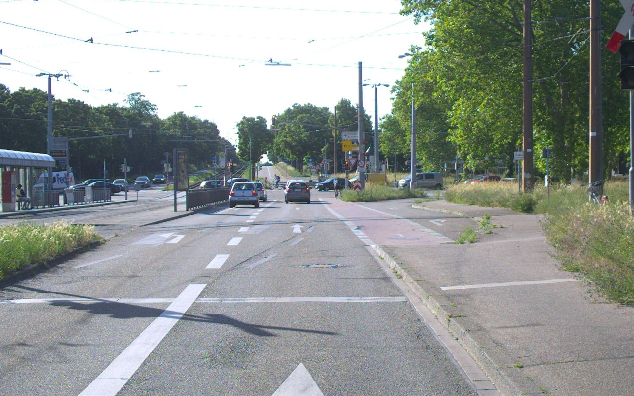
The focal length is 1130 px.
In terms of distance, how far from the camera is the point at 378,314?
12.4 meters

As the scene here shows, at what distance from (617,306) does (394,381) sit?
3692 mm

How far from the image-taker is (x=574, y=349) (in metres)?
8.96

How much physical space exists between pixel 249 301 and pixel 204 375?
5.08m

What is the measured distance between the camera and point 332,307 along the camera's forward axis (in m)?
13.1

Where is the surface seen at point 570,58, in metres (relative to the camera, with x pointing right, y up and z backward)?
(13.14, 6.92, -58.23)

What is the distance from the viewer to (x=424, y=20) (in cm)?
5687

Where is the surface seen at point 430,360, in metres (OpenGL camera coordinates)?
(0.96, -1.38, -9.38)

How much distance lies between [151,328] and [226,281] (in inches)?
199

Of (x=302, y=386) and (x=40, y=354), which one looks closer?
(x=302, y=386)

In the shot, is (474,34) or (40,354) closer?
(40,354)

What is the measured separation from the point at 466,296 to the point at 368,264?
20.1ft

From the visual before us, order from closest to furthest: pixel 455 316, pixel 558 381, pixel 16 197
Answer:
pixel 558 381 < pixel 455 316 < pixel 16 197

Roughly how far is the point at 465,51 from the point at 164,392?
48.1 meters

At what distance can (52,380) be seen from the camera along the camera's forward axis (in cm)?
848

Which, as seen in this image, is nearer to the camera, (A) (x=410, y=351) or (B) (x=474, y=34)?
(A) (x=410, y=351)

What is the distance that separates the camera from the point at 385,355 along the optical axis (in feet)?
31.8

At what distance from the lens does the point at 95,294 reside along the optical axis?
47.7ft

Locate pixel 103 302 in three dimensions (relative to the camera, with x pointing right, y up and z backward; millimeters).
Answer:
(-2542, -1290, -13594)

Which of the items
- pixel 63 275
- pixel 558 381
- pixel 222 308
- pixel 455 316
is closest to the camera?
pixel 558 381

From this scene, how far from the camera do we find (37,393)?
26.0 feet

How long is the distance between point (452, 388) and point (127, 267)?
1136 cm

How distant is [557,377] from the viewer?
7846 mm
